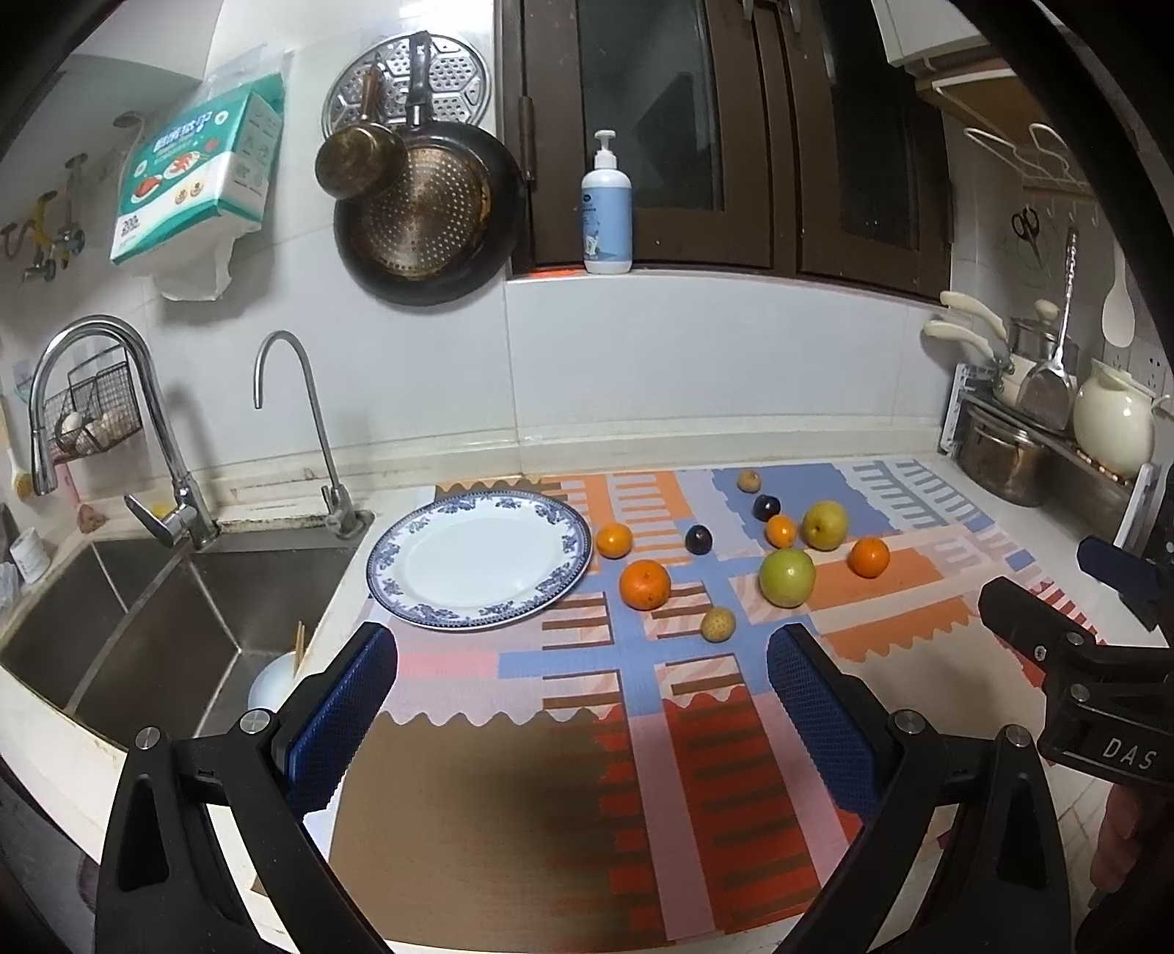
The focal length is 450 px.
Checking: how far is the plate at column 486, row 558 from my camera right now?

about 0.42 metres

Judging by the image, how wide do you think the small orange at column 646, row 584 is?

about 0.04 metres

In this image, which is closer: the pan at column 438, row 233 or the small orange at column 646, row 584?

the small orange

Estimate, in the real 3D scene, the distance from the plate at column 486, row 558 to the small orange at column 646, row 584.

about 0.16 metres

